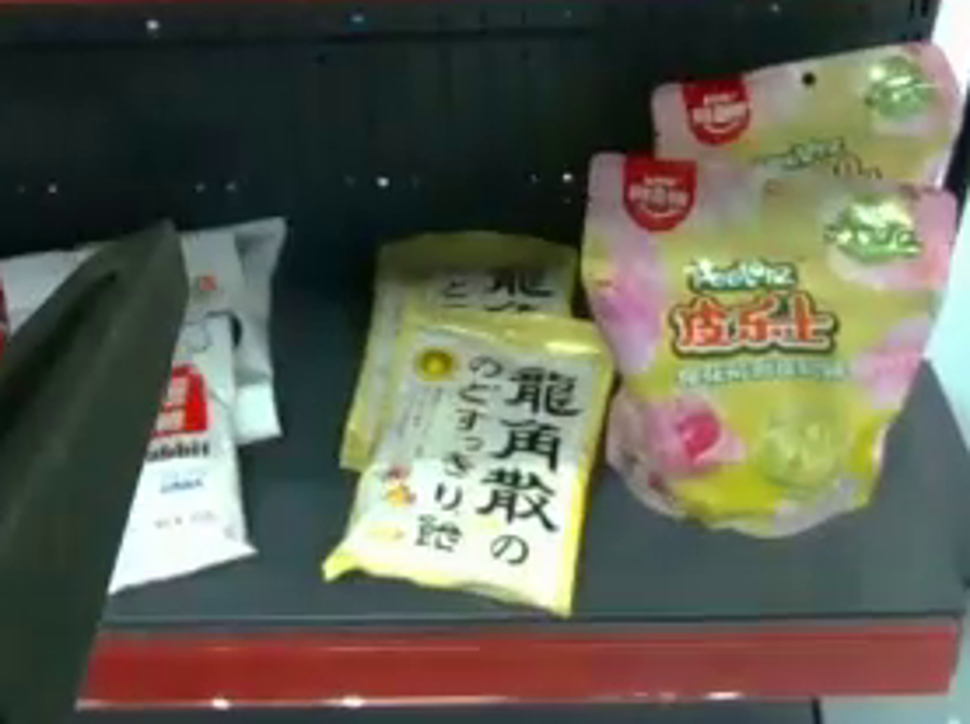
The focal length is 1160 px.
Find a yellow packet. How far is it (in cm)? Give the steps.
Location: (485, 463)
Endpoints: (379, 435), (589, 474)
Apparent size = √((589 − 379)² + (474 − 435)²) = 214 px
Actual size ≈ 12.0 cm
Distance from the camera = focal length × actual size ÷ apparent size = 1160 × 12.0 ÷ 214 = 65.0 cm
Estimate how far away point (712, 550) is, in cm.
62.5
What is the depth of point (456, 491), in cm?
62.7
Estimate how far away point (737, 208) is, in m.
0.551
